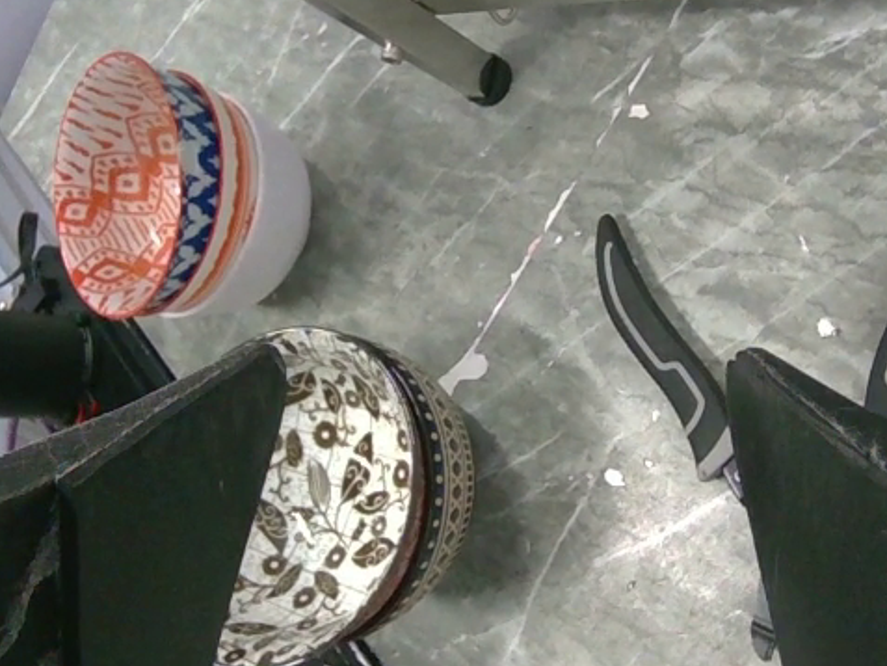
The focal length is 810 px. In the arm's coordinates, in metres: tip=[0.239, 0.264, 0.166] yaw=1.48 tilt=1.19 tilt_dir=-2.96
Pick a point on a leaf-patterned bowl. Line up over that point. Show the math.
Leaf-patterned bowl: at (326, 559)
Where the gripper would land: (773, 407)
Error right in the image ~ -0.167 m
Error up in the image ~ -0.056 m
Image right, in the arm's axes = (cos(yaw), sin(yaw)) = (cos(1.48), sin(1.48)) = (0.091, 0.996)
Image up, in the arm's axes = (-sin(yaw), cos(yaw)) = (-0.996, 0.091)
Move = error right * image right + error up * image up = -0.167 * (0.091, 0.996) + (-0.056) * (-0.996, 0.091) = (0.041, -0.171) m
Target = tip + move = (0.239, 0.264) + (0.041, -0.171) = (0.280, 0.093) m
Length of the move = sqrt(0.041**2 + (-0.171)**2) = 0.176 m
Lined up before moving (within 0.02 m)? 0.176 >= 0.02, so no
